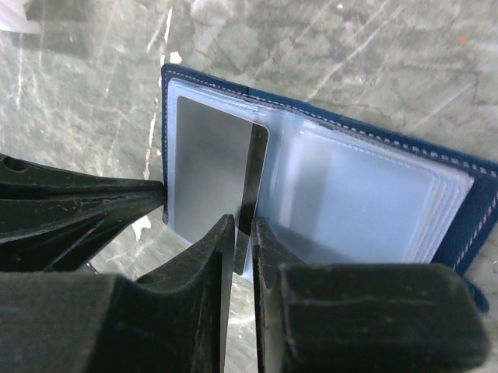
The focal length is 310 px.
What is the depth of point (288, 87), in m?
0.13
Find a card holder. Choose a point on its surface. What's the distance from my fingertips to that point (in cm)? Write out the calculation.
Where the fingertips would meet: at (248, 218), depth ≈ 14.9 cm
Card holder: at (454, 184), depth ≈ 9.5 cm
Forward = object depth − fingertip depth = 9.5 − 14.9 = -5.4 cm
Right of the fingertips ≈ 6.6 cm
Down from the fingertips ≈ -1.7 cm
Distance = √(forward² + right² + down²) = √((-5.4)² + 6.6² + (-1.7)²) = 8.7 cm
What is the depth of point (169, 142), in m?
0.17
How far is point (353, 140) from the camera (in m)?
0.11
